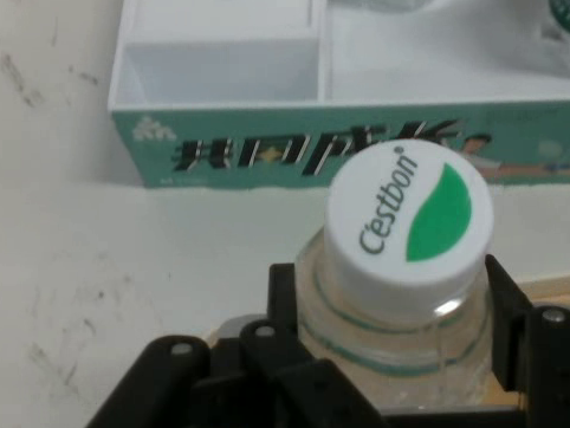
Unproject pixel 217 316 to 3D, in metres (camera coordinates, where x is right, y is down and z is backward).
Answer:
(-0.036, 0.054, -0.373)

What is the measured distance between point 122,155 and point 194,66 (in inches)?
3.22

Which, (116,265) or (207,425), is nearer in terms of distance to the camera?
(207,425)

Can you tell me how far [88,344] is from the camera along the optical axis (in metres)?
0.370

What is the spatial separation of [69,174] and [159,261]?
0.270 ft

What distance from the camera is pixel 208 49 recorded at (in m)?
0.362

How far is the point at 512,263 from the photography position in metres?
0.376

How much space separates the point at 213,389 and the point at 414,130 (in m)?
0.240

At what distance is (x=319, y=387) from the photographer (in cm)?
11.6

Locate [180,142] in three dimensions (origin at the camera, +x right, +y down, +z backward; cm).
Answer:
(-5.4, -3.7, -36.6)

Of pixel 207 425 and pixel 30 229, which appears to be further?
pixel 30 229

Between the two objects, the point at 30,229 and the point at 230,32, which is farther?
the point at 30,229

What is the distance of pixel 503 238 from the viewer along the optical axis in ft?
1.259

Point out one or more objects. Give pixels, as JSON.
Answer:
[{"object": "bottle", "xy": [396, 321]}]

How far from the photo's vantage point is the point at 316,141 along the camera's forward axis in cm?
36.1

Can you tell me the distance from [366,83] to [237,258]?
13.3 cm

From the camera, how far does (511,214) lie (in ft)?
1.277

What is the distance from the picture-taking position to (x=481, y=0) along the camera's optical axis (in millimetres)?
449
